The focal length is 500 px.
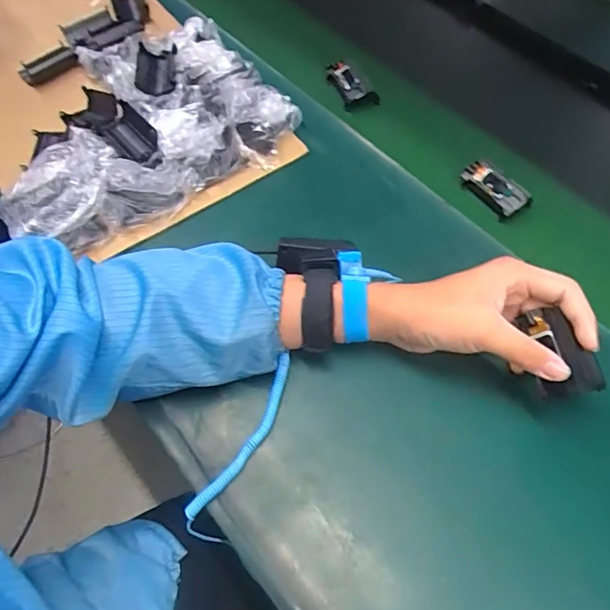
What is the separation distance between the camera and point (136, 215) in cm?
49.9

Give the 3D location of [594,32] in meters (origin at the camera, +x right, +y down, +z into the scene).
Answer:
(0.655, -0.616, 1.120)

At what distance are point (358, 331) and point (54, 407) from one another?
249mm

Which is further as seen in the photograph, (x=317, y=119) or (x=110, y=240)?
(x=317, y=119)

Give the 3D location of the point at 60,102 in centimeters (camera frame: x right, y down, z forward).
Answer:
(-29.8, -24.7, 60.6)

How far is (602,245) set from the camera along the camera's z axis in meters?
0.465

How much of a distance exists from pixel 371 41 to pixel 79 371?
0.866 metres

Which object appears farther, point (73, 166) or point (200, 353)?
point (73, 166)

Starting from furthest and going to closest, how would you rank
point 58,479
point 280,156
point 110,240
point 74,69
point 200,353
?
point 58,479
point 74,69
point 280,156
point 110,240
point 200,353

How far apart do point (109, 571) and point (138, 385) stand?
8.92 inches

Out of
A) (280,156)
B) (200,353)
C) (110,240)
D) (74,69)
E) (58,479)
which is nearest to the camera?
(200,353)

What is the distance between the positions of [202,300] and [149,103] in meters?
0.304

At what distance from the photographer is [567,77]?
64.8cm

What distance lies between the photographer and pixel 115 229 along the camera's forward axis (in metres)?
0.496

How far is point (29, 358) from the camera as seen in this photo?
32.9 centimetres

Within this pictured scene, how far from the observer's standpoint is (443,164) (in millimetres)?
626

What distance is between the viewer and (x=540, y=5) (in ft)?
3.533

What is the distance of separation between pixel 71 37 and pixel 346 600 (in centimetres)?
69.7

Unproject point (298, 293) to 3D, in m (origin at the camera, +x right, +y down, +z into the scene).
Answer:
(-0.005, -0.009, 0.401)

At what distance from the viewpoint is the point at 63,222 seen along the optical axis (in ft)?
1.545

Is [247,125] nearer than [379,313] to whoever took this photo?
No

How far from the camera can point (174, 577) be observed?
0.480 meters

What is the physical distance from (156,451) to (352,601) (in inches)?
32.75
